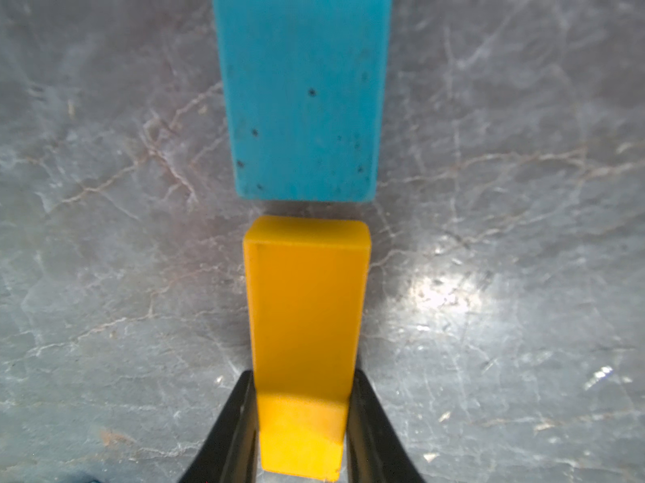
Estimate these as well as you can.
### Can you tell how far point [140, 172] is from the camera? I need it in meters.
I'd estimate 0.070 m.

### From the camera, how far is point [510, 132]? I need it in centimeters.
The camera is 6.3 cm from point [510, 132].

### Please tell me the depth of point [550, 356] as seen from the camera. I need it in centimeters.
That's 9.0 cm.

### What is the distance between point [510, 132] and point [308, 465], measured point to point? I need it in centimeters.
11.3 cm or so.

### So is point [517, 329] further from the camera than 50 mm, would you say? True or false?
true

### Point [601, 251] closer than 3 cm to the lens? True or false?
false

